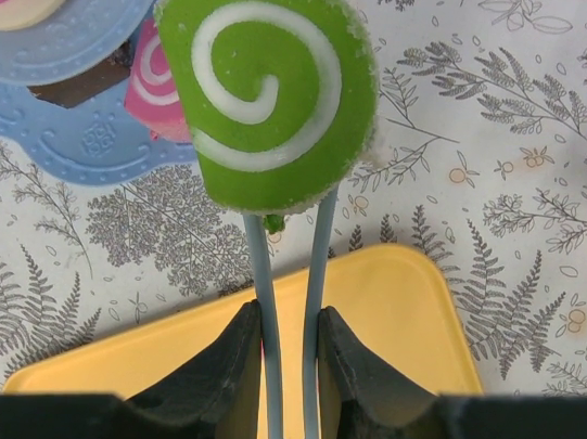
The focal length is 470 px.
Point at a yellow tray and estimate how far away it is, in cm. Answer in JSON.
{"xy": [385, 289], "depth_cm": 27.7}
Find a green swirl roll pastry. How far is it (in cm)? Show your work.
Position in the image: (267, 49)
Edges: (185, 117), (373, 60)
Size in the image = √((373 - 185)² + (117 - 60)²) = 196 px
Actual size ≈ 4.5 cm
Depth = focal length × actual size / size in the image = 470 × 4.5 / 196 = 10.8 cm
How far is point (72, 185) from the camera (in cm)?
30.1
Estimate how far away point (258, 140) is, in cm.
10.9
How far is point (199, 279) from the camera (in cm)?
29.8
